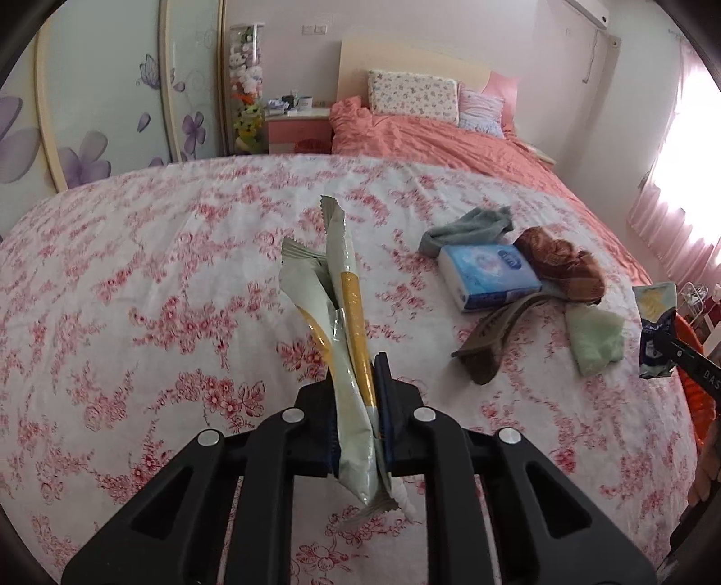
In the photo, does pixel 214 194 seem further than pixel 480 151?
No

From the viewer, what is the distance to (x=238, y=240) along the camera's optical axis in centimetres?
21.2

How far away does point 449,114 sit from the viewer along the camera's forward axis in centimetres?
161.7

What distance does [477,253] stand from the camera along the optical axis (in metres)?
0.20

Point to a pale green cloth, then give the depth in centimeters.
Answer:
(595, 338), 15.7 centimeters

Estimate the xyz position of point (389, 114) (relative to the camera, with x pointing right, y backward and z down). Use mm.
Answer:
(198, -1561, -1185)

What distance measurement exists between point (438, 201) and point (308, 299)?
235 millimetres

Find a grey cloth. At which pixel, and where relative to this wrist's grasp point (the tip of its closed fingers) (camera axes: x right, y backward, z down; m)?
(469, 225), offset (0.095, -0.092, -0.094)

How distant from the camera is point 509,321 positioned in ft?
0.48

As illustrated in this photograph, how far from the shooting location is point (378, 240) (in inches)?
9.02

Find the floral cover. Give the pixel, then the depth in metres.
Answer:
[180, 270], 0.182 metres

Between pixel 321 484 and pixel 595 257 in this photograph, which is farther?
pixel 595 257

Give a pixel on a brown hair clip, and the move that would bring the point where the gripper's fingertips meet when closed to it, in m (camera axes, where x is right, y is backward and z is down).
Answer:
(491, 329), offset (0.079, -0.020, -0.014)

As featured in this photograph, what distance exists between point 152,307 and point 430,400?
19.2 centimetres

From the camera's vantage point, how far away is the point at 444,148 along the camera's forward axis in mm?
1262

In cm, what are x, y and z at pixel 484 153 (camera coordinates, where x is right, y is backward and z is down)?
(73.3, -136.5, -82.6)

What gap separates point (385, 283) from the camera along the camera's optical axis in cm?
19.7

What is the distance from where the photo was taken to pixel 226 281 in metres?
0.18

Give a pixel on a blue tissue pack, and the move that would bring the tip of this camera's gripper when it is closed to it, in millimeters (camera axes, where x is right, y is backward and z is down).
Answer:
[489,277], offset (93, -52, -46)

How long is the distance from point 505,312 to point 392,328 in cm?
7.3

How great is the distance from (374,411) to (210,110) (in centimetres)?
215.0

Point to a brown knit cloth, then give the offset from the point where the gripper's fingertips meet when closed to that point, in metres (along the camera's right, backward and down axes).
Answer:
[563,266], offset (0.171, -0.055, -0.058)

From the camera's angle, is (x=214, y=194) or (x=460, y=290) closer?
(x=460, y=290)
